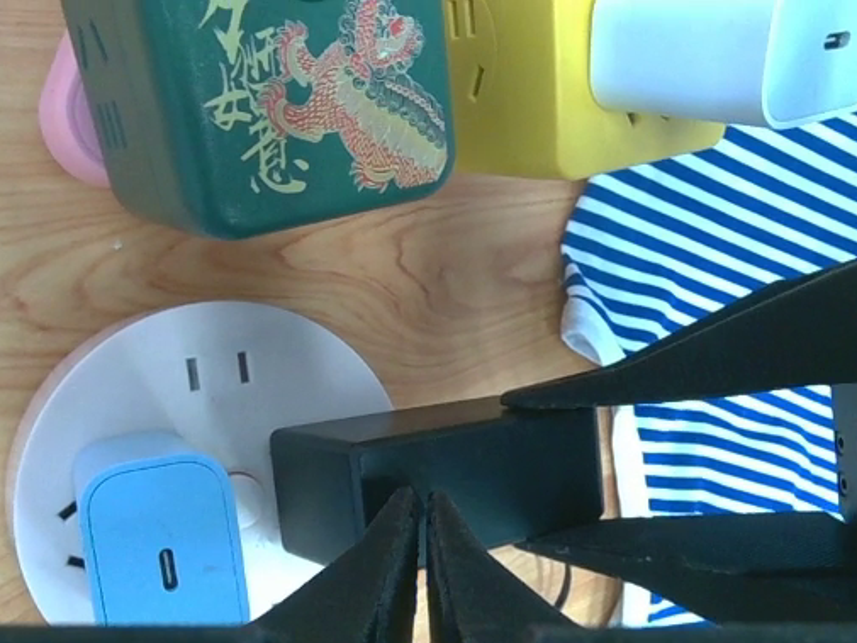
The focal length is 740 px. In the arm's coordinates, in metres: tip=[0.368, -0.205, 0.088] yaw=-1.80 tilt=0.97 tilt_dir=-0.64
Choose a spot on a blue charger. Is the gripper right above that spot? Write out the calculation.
Blue charger: pixel (156, 492)
Going straight down, the gripper lands at: (278, 465)
Gap right in the image ≈ -0.049 m
Gap up in the image ≈ 0.003 m
Image right, in the arm's axes = (cos(yaw), sin(yaw)) = (cos(-1.80), sin(-1.80)) = (-0.227, -0.974)
Image up, in the arm's axes = (-sin(yaw), cos(yaw)) = (0.974, -0.227)
Move = gap right × image right + gap up × image up = -0.049 × (-0.227, -0.974) + 0.003 × (0.974, -0.227) = (0.014, 0.047) m
Goal = tip + move = (0.368, -0.205) + (0.014, 0.047) = (0.382, -0.158) m
Length of the move = √(0.014² + 0.047²) = 0.049 m
Lined up (within 0.02 m)? 0.049 ≥ 0.02, so no
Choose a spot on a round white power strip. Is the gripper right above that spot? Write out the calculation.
Round white power strip: pixel (216, 370)
Going straight down, the gripper lands at: (278, 465)
Gap right in the image ≈ -0.028 m
Gap up in the image ≈ 0.026 m
Image right, in the arm's axes = (cos(yaw), sin(yaw)) = (cos(-1.80), sin(-1.80)) = (-0.227, -0.974)
Image up, in the arm's axes = (-sin(yaw), cos(yaw)) = (0.974, -0.227)
Move = gap right × image right + gap up × image up = -0.028 × (-0.227, -0.974) + 0.026 × (0.974, -0.227) = (0.032, 0.021) m
Goal = tip + move = (0.368, -0.205) + (0.032, 0.021) = (0.400, -0.184) m
Length of the move = √(0.032² + 0.021²) = 0.038 m
Lined up (within 0.02 m)? 0.038 ≥ 0.02, so no
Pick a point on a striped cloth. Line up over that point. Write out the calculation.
Striped cloth: pixel (696, 226)
Going straight down, the gripper lands at: (278, 465)
Gap right in the image ≈ 0.166 m
Gap up in the image ≈ 0.091 m
Image right, in the arm's axes = (cos(yaw), sin(yaw)) = (cos(-1.80), sin(-1.80)) = (-0.227, -0.974)
Image up, in the arm's axes = (-sin(yaw), cos(yaw)) = (0.974, -0.227)
Move = gap right × image right + gap up × image up = 0.166 × (-0.227, -0.974) + 0.091 × (0.974, -0.227) = (0.051, -0.182) m
Goal = tip + move = (0.368, -0.205) + (0.051, -0.182) = (0.419, -0.387) m
Length of the move = √(0.051² + (-0.182)²) = 0.189 m
Already lined up (within 0.02 m)? 0.189 ≥ 0.02, so no
